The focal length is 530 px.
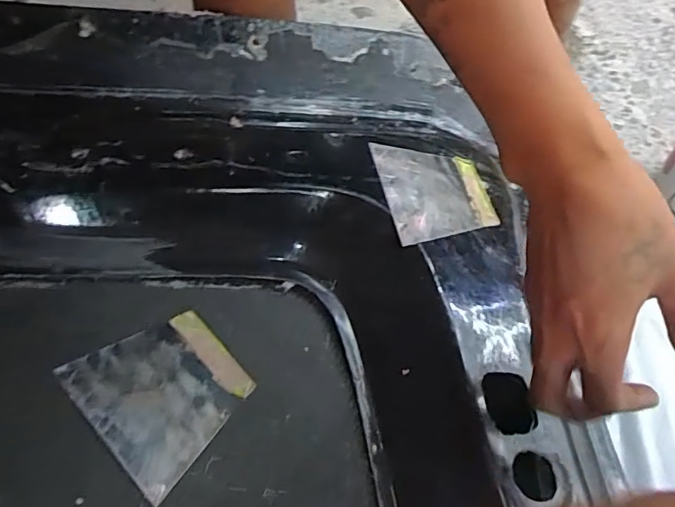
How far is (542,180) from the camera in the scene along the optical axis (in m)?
0.260

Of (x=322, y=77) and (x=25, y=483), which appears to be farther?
(x=322, y=77)

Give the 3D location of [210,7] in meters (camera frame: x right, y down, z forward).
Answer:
(-0.117, -0.228, 0.498)

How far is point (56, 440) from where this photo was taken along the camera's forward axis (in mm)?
350

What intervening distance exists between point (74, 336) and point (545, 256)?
12.83 inches

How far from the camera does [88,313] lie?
39.7 centimetres

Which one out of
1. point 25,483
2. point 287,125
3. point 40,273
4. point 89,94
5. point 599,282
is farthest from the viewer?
point 287,125

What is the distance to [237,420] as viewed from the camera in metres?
0.378

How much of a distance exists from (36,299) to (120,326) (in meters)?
0.061

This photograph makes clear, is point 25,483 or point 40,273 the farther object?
point 40,273

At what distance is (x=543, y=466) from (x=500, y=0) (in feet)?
0.944

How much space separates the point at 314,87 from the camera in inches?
20.72

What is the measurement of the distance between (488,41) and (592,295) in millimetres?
130

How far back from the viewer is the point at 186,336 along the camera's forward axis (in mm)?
402

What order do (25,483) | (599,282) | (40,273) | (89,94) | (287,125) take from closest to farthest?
(599,282) < (25,483) < (40,273) < (89,94) < (287,125)

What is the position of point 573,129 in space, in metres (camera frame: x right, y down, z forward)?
(0.111, -0.058, 0.245)

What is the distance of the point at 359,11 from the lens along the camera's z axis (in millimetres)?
1114

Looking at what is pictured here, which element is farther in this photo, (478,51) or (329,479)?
(329,479)

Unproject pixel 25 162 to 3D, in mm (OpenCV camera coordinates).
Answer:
(-224, -65, 388)

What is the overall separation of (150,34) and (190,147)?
0.122 m

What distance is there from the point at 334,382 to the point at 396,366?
5.0cm

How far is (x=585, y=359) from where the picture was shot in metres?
0.266

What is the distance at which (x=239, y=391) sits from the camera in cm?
38.9
